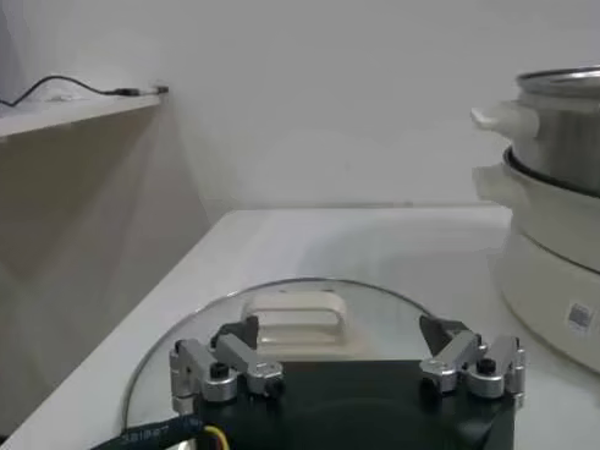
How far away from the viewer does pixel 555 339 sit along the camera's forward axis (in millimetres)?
306

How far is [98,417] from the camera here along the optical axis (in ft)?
1.05

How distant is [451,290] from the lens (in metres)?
0.44

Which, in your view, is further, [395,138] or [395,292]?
[395,138]

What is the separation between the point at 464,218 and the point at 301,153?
0.29 m

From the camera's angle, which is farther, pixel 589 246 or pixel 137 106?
pixel 137 106

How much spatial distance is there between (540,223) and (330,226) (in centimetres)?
35.0

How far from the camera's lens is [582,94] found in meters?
0.25

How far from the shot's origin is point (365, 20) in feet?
1.93

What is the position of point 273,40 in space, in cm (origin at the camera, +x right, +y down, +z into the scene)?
(-4.1, -28.4, 62.4)

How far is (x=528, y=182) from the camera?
306 millimetres

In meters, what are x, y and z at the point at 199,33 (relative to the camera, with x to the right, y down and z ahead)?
(-0.157, -0.301, 0.640)

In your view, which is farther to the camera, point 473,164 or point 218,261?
point 473,164

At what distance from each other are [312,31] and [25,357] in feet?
3.15

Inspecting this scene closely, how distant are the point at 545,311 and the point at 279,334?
0.22 meters

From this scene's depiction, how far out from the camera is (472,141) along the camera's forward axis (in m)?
0.62

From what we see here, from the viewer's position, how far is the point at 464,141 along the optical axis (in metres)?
0.62

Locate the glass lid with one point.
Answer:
(292,323)
